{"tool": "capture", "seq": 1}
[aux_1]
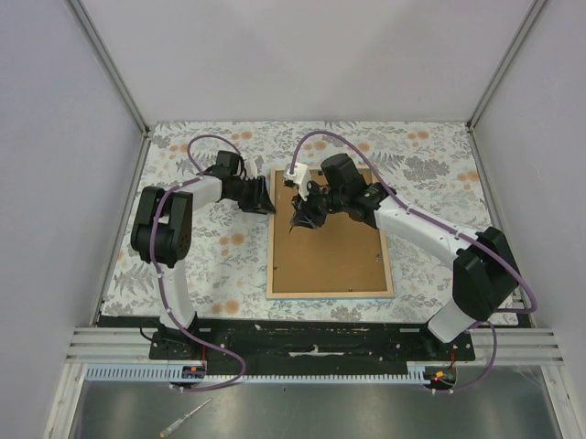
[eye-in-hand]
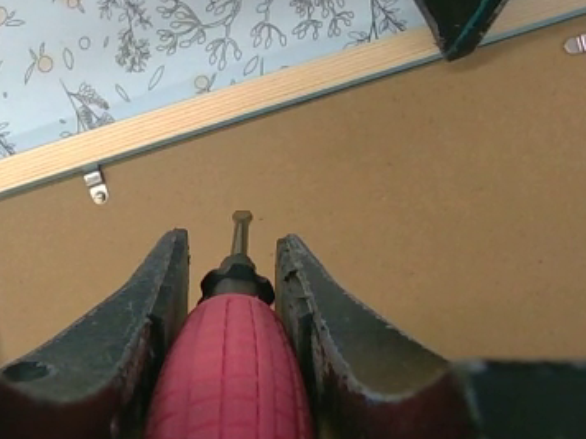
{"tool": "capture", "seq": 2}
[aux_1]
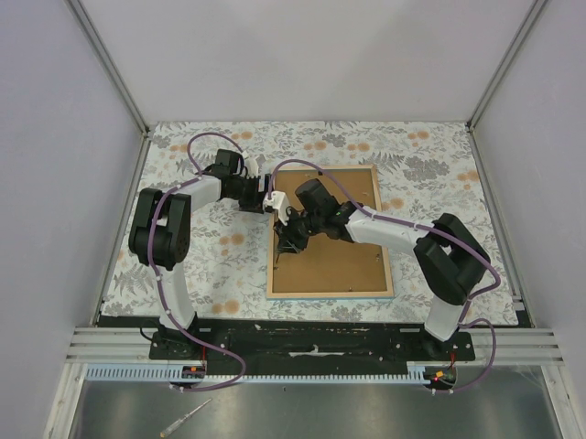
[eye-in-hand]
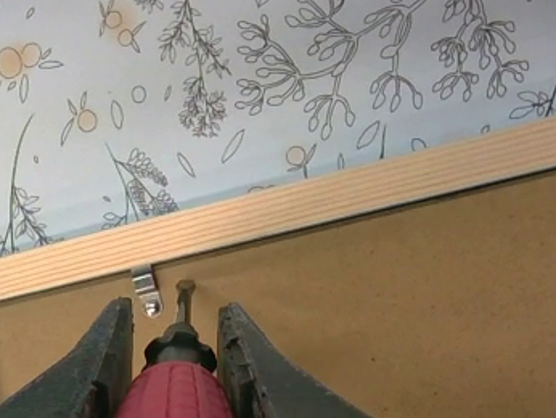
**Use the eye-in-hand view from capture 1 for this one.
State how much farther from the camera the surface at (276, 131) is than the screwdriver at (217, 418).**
8.4 inches

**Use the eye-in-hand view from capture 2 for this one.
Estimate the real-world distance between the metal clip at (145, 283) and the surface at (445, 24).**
5.4 inches

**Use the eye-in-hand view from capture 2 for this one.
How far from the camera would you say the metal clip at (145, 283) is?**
8.6 inches

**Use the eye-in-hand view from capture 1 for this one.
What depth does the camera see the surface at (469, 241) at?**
11.6 inches

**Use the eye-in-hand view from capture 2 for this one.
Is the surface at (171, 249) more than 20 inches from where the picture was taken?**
no

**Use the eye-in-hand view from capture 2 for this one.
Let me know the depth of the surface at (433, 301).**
8.3 inches

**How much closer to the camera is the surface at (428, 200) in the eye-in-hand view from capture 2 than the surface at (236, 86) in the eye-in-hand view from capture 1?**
3.1 inches

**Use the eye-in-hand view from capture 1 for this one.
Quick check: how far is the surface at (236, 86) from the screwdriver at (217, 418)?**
8.8 inches

